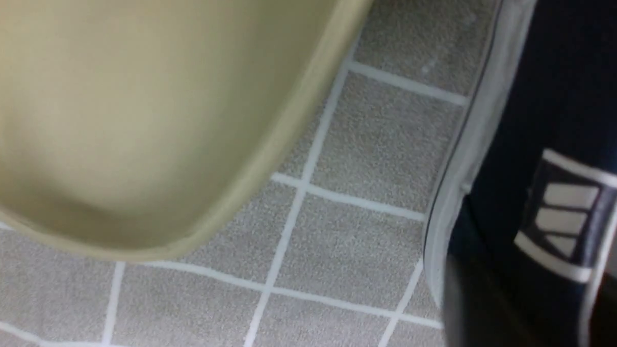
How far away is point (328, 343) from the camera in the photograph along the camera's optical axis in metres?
0.17

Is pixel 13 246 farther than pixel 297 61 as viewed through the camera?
Yes

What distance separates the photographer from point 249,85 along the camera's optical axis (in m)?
0.12

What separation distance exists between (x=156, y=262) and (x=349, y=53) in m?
0.10

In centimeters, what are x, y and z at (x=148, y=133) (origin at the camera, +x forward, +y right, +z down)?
(13.0, -4.5, -1.1)

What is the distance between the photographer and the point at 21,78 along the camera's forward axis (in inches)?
4.88

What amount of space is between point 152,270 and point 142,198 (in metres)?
0.04

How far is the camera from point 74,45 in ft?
0.40

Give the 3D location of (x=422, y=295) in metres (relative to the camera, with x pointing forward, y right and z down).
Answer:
(0.170, 0.042, 0.045)

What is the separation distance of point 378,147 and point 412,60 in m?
0.03

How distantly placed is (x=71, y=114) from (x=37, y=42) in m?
0.02

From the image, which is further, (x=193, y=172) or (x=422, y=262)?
(x=422, y=262)

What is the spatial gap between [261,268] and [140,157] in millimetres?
58

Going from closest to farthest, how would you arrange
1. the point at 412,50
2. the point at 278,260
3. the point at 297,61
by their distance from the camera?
the point at 297,61, the point at 412,50, the point at 278,260

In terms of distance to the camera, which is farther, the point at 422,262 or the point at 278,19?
the point at 422,262

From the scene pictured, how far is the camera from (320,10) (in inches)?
4.31

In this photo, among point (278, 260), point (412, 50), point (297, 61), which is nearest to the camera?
point (297, 61)

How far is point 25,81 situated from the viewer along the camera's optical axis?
0.408 feet

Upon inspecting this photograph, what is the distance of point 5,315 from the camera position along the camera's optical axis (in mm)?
164

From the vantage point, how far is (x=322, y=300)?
0.17 m

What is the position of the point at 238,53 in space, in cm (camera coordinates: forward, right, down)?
(12.2, -1.8, -3.2)

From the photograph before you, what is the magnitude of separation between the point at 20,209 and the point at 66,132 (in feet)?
0.08

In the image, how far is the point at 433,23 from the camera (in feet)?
0.45
